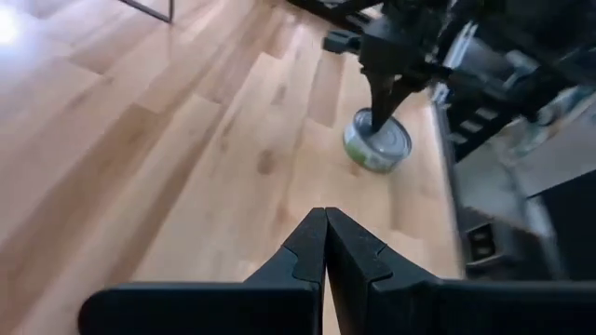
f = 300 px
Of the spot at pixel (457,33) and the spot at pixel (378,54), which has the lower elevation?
the spot at pixel (457,33)
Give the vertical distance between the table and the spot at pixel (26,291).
0.0 cm
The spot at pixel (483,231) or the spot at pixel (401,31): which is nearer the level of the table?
the spot at pixel (483,231)
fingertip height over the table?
16.6 cm
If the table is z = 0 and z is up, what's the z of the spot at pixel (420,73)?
12.2 cm
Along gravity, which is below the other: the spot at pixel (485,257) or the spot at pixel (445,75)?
the spot at pixel (485,257)
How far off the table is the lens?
25.4 cm
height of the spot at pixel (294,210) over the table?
0.0 cm
